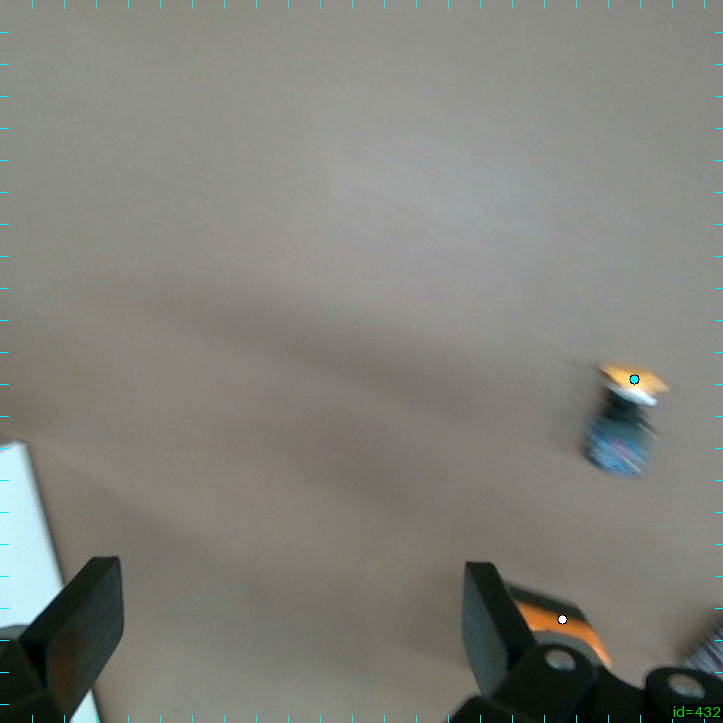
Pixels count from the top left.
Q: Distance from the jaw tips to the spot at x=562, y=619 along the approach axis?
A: Roughly 29.2 cm.
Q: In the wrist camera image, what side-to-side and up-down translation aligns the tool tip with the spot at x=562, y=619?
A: Right by 20.0 cm and down by 18.7 cm.
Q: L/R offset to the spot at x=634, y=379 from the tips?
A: Right by 24.1 cm.
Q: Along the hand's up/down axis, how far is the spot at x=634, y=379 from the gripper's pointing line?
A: Up by 1.6 cm.
